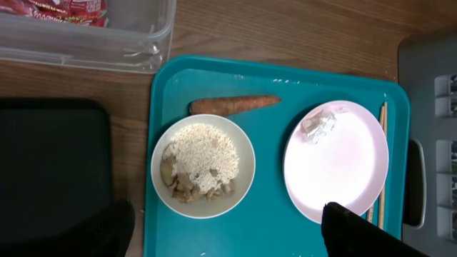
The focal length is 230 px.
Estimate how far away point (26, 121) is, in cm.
25.6
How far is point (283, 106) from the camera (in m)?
0.34
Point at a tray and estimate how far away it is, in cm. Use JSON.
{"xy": [264, 228], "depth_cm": 33.7}
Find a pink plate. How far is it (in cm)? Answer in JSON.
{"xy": [335, 168], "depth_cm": 36.2}
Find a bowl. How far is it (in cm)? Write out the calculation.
Pixel: (202, 209)
Edge pixels: (151, 166), (255, 166)
Size in the image = 255 - 151 = 104 px
Real size ~ 12.0 cm
Distance from the camera = focal length * real size / size in the image = 230 * 12.0 / 104 = 26.5 cm
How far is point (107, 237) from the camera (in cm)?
7.5
